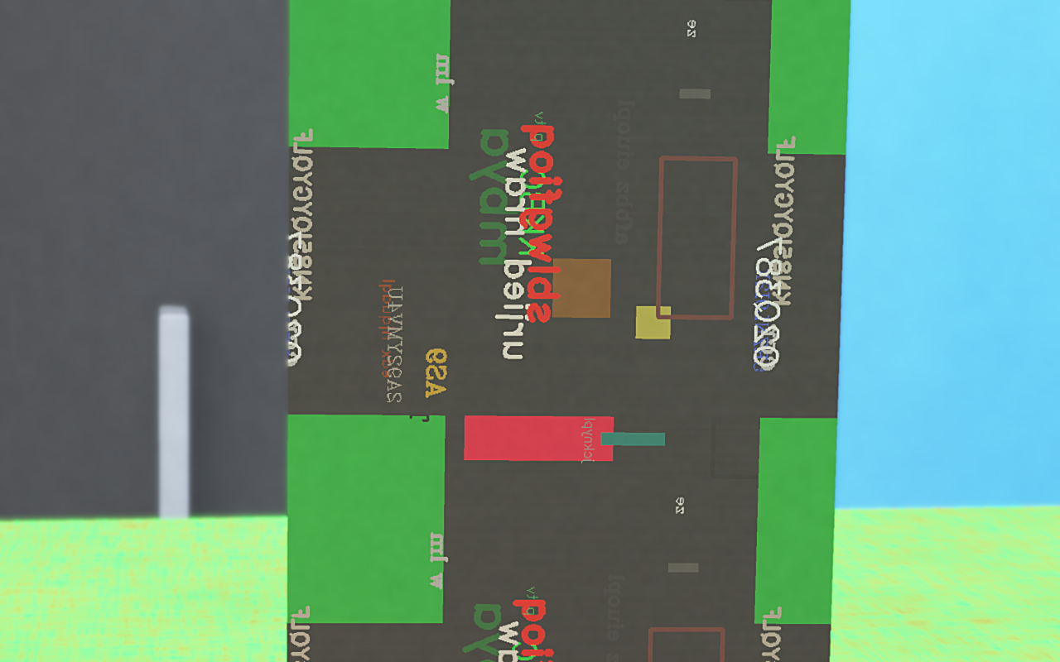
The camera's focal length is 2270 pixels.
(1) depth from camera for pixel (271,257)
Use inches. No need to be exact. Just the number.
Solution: 139
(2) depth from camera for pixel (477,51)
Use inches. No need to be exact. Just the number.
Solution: 15
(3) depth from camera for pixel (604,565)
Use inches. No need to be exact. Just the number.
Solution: 15
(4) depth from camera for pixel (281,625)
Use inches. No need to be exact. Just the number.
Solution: 23
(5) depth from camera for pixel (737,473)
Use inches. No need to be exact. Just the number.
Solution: 15
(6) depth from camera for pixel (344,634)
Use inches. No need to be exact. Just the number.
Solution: 15
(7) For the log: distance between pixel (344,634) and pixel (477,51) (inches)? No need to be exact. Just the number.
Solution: 4
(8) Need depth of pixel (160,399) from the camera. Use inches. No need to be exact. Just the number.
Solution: 139
